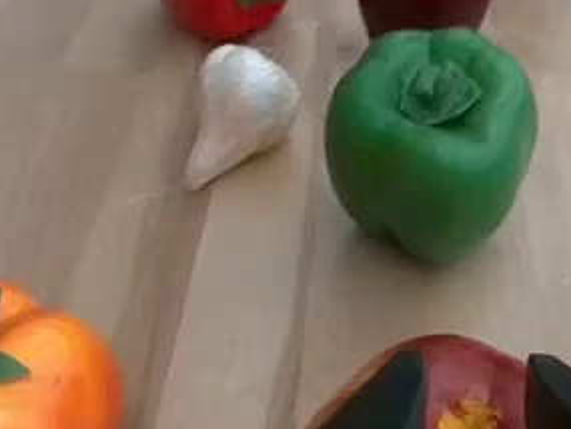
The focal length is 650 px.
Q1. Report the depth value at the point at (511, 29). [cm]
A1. 38.2

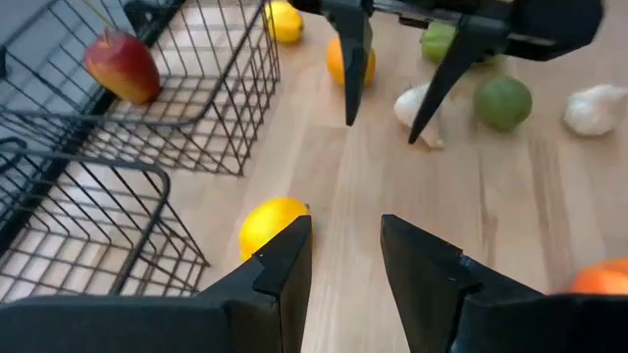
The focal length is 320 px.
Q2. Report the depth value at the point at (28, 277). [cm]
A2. 32.7

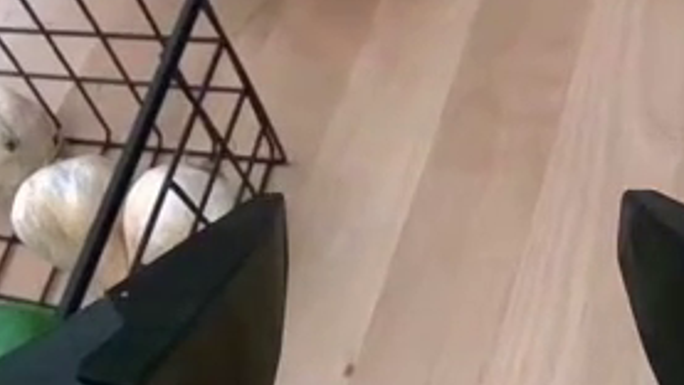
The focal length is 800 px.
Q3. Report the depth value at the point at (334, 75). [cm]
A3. 35.2

